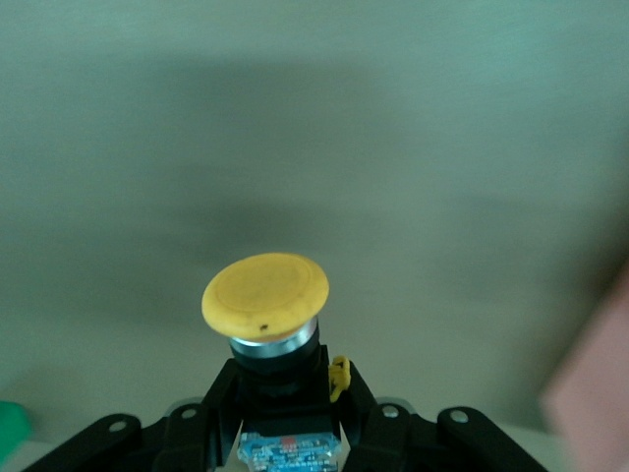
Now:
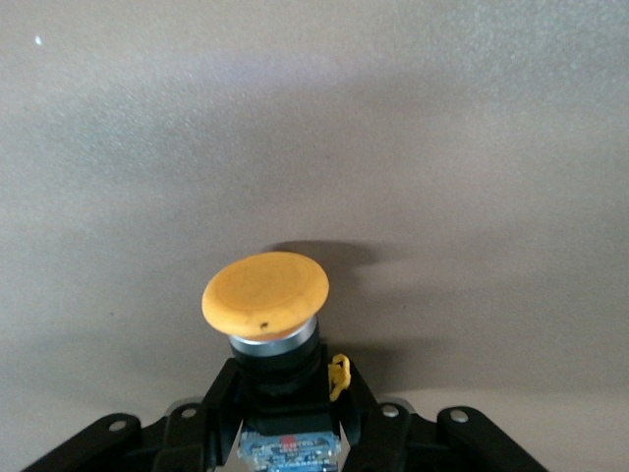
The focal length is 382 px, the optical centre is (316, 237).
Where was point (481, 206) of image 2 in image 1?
[78, 85]
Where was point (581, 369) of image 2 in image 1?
[128, 181]
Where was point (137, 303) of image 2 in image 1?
out of view
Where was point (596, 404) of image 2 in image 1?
[137, 202]
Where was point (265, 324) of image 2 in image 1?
moved
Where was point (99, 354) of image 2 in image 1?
out of view
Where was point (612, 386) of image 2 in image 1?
[142, 193]
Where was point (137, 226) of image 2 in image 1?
out of view
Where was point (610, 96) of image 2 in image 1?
[120, 51]
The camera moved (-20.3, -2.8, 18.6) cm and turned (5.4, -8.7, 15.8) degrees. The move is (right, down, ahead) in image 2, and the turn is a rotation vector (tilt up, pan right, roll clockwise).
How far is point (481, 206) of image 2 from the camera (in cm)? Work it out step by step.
Match in image 1: (78, 85)
Lens distortion: small
With the camera's turn undone = (78, 85) rotated by (-5.4, 8.7, -15.8) degrees = (132, 190)
Parallax in x = 132 − 481 = -349 px
Pixels from centre = 132 − 316 = -184 px
Depth = (focal length × move right − pixels from centre × move ahead) / parallax = (382 × (-20.3) − (-184) × 18.6) / (-349) = (-7754.6 − (-3422.4)) / (-349) = -4332.2 / (-349) = 12.4 cm
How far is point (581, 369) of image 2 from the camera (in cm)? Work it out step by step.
Match in image 1: (128, 181)
Lens distortion: small
With the camera's turn undone = (128, 181) rotated by (-5.4, 8.7, -15.8) degrees = (193, 261)
Parallax in x = 193 − 581 = -388 px
Pixels from centre = 193 − 316 = -123 px
Depth = (focal length × move right − pixels from centre × move ahead) / parallax = (382 × (-20.3) − (-123) × 18.6) / (-388) = (-7754.6 − (-2287.8)) / (-388) = -5466.8 / (-388) = 14.1 cm
